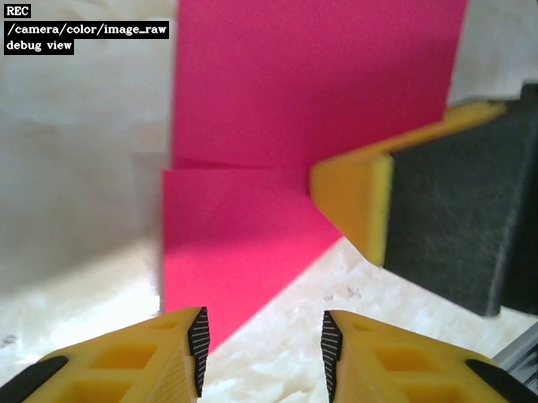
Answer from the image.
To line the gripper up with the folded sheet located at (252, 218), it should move 0.6 centimetres to the left and 0.4 centimetres up.
